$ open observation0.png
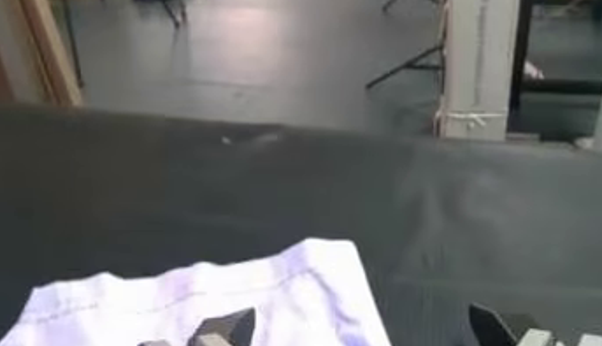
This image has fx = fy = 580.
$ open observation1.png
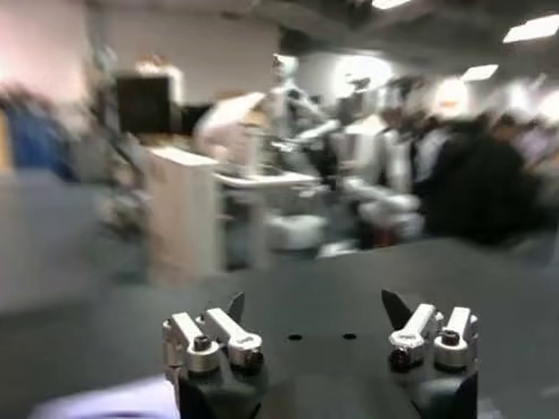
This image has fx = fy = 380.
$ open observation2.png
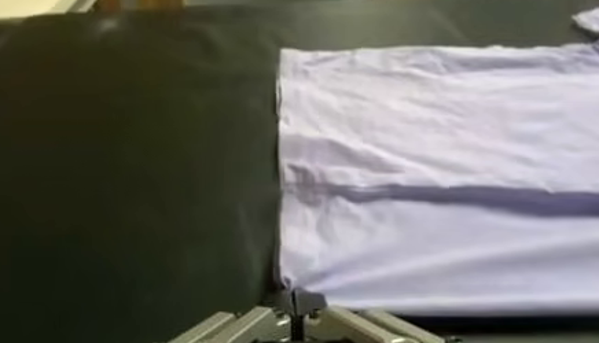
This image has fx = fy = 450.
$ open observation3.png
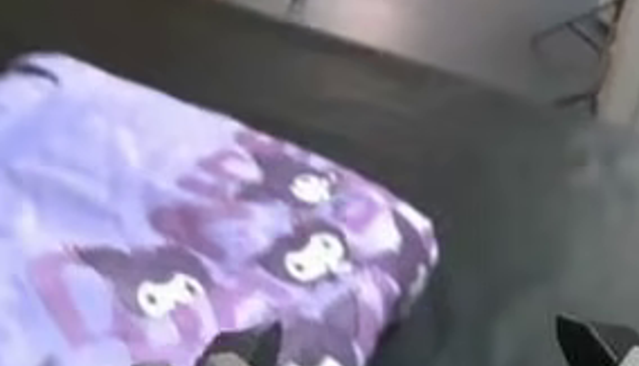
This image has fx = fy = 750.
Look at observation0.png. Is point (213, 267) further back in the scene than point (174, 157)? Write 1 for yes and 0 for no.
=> 0
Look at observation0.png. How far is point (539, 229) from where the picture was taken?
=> roughly 0.287 m
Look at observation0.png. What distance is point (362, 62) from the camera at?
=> roughly 2.566 m
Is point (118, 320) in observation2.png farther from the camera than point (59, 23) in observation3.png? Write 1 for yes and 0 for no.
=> 0
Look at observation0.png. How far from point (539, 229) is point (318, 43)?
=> roughly 2.598 m
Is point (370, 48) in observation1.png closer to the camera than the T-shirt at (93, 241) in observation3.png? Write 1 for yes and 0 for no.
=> 0
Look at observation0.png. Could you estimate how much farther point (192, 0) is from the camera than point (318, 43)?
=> roughly 0.717 m
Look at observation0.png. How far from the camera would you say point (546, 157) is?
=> roughly 0.340 m
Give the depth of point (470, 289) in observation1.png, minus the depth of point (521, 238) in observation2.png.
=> 0.251 m
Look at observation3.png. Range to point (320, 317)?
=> roughly 0.273 m
